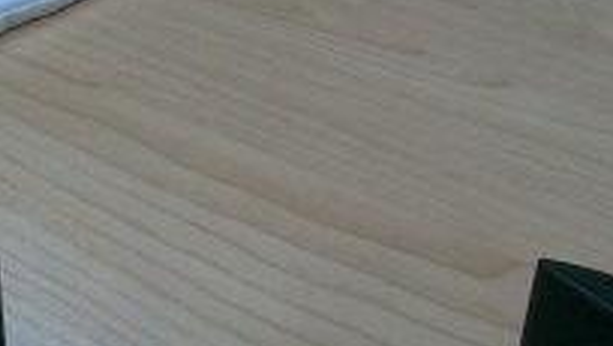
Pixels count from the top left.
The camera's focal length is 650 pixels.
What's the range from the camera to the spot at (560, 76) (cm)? Around 27.6 cm
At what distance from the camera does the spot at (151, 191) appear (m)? Around 0.170 m
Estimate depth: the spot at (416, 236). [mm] Around 183 mm
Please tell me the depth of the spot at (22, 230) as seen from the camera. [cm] Around 14.8 cm
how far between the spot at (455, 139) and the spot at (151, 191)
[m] Around 0.104 m
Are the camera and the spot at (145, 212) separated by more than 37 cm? No
